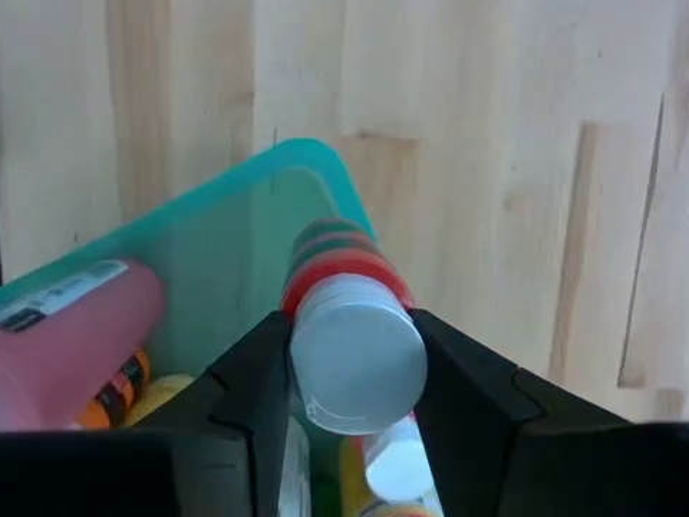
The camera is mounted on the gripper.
I need the width of the white cap at (359,356). In meters, please. Reply in plain English. Around 0.024 meters, I'd say.
Between the pink bottle and the white cap at (359,356), what's closest to the camera? Reply in plain English. The white cap is nearer.
